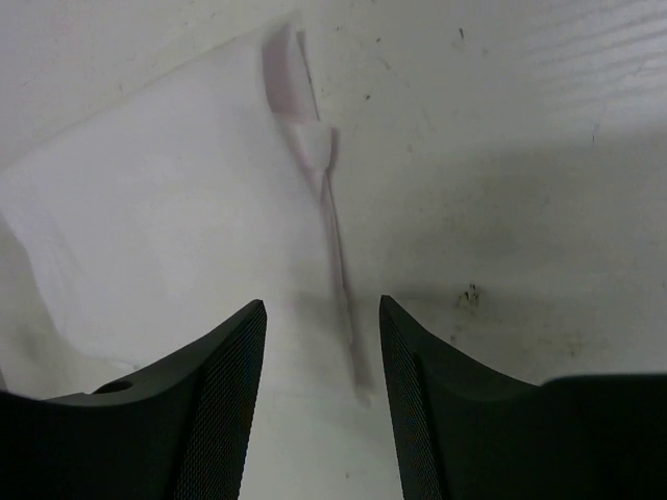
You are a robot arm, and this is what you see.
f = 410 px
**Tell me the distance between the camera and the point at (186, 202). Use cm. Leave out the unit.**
21.6

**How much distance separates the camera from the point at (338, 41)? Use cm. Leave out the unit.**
14.1

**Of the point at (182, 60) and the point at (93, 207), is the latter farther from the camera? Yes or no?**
yes

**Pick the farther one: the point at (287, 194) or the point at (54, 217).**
point at (54, 217)

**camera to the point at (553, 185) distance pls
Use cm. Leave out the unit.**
11.2

